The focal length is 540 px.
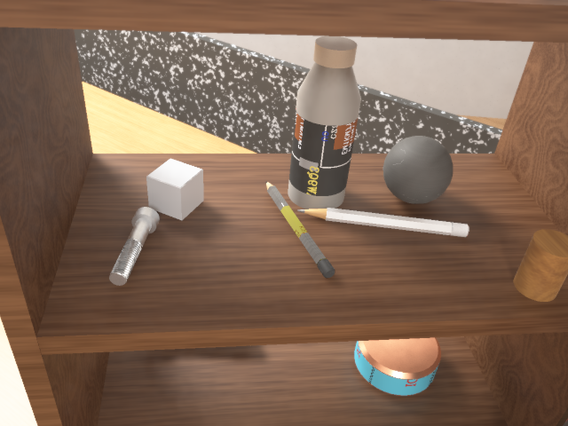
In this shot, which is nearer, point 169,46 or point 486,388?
point 486,388

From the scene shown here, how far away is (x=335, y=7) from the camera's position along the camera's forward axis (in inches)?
9.00

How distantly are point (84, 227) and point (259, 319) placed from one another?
15.9 cm

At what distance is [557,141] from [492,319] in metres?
0.178

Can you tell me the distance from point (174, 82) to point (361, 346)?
760 millimetres

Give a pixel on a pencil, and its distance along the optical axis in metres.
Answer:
(390, 221), 0.431 metres

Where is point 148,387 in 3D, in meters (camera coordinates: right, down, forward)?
(-0.134, 0.172, 0.535)

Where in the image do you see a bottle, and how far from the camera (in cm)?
(325, 126), 40.3 cm

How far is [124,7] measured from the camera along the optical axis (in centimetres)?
21.8

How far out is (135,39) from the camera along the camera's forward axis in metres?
1.126

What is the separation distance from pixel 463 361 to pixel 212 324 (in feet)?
1.171

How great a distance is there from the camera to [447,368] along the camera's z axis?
583 mm

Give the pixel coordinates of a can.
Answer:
(398, 364)

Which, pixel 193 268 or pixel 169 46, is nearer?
pixel 193 268

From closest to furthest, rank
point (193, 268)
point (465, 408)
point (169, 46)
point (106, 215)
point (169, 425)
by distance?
point (193, 268), point (106, 215), point (169, 425), point (465, 408), point (169, 46)

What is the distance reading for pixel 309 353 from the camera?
23.00 inches

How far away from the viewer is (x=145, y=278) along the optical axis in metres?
0.371

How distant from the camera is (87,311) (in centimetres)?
34.4

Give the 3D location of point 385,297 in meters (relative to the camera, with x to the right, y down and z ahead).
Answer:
(0.069, 0.058, 0.374)

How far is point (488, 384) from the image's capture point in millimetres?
568

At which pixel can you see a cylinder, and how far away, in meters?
[546, 264], 0.365 meters
